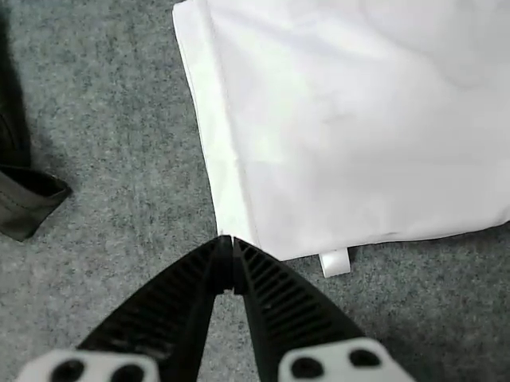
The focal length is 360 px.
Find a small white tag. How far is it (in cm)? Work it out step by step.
Pixel: (335, 261)
Edges: (321, 266), (349, 259)
Size in the image = √((349 − 321)² + (266 − 259)²) = 29 px
Physical size ≈ 1.5 cm
Distance = focal length × physical size ÷ size in the image = 360 × 1.5 ÷ 29 = 18.6 cm
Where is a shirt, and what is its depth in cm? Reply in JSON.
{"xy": [358, 126], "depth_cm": 19.2}
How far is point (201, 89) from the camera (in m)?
0.205
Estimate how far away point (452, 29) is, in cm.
18.3
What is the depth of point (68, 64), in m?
0.215
